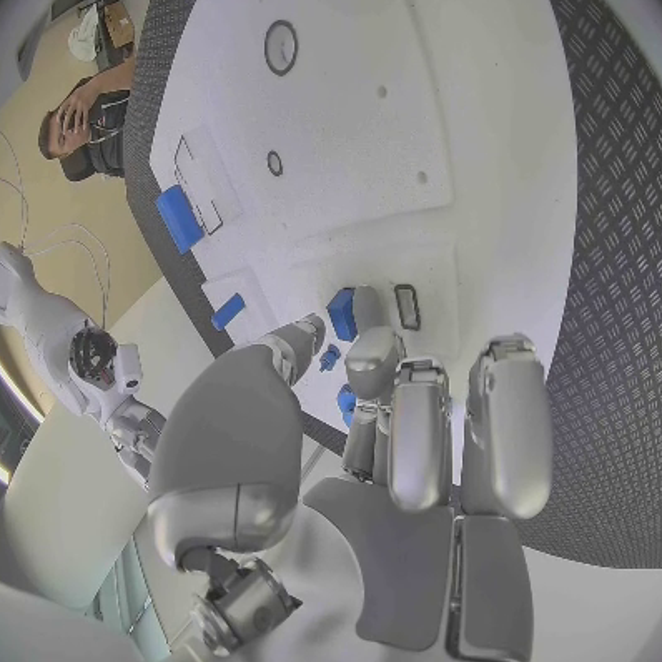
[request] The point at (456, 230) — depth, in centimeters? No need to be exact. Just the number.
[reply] 8
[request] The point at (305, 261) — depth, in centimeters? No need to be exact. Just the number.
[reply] 15
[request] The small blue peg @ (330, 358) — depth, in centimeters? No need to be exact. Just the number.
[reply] 19
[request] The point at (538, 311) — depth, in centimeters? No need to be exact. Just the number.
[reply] 7
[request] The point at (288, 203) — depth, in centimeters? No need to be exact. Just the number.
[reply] 12
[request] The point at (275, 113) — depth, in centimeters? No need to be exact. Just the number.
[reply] 9
